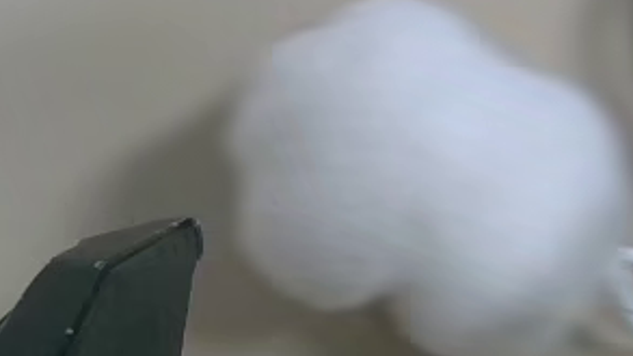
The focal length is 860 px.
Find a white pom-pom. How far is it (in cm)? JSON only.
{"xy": [441, 180], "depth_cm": 11.8}
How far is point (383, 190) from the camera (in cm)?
11.7
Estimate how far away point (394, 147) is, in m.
0.12
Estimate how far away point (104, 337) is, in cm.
7.3
